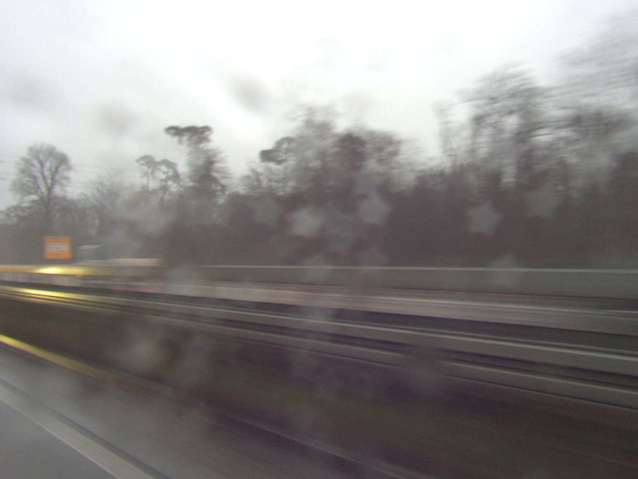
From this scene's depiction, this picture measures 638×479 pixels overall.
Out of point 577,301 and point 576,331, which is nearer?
point 577,301

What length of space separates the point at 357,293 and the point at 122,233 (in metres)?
64.4

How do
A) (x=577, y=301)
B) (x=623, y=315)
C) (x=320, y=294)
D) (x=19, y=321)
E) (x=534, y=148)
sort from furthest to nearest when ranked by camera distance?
(x=534, y=148)
(x=19, y=321)
(x=320, y=294)
(x=577, y=301)
(x=623, y=315)

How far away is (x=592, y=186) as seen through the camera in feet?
176

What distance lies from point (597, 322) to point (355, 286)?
2.10 meters

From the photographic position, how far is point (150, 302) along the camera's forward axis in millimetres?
7774

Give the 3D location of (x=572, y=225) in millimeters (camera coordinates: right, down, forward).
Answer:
(1789, -97, 3261)

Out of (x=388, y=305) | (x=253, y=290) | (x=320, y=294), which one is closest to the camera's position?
(x=388, y=305)

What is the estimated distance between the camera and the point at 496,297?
3.57 metres

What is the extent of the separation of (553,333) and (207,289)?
4.26m

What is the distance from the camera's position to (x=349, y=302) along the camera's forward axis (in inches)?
188

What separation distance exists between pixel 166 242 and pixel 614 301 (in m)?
58.6

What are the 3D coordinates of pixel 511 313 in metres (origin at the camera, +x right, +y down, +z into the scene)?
(1.53, 0.56, 3.66)

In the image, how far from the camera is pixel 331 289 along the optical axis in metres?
4.70

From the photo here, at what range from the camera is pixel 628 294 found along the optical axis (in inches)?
114

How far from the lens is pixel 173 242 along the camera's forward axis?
192ft

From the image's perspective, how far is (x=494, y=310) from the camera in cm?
374

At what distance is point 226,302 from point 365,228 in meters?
3.28

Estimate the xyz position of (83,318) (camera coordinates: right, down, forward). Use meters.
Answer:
(-5.09, 1.67, 10.57)

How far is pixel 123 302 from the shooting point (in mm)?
7507

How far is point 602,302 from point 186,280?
535 centimetres

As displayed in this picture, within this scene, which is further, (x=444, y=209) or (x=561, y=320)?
(x=444, y=209)

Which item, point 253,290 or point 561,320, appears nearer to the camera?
point 561,320
